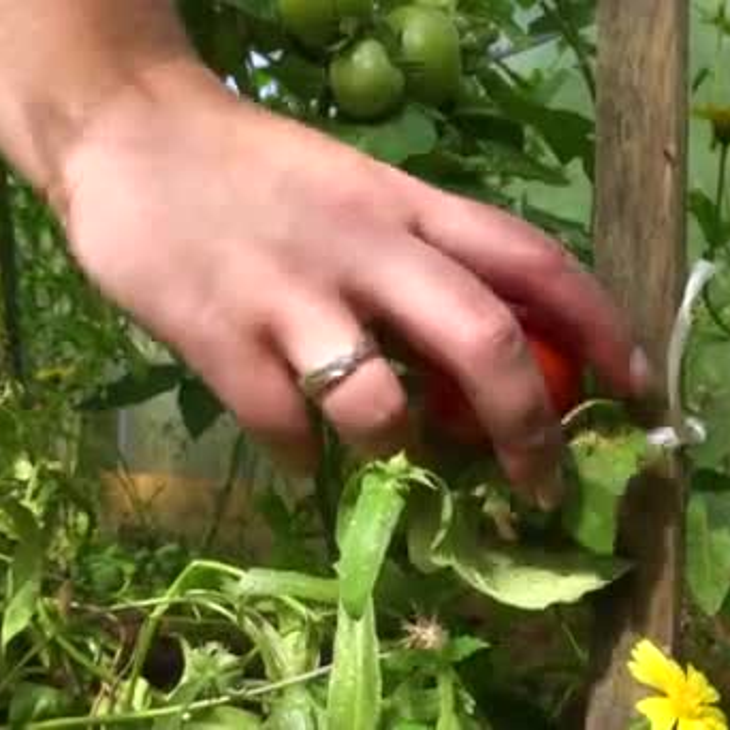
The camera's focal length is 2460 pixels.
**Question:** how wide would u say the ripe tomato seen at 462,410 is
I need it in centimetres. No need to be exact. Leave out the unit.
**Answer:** 5

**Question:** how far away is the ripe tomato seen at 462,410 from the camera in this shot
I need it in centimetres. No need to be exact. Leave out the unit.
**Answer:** 76

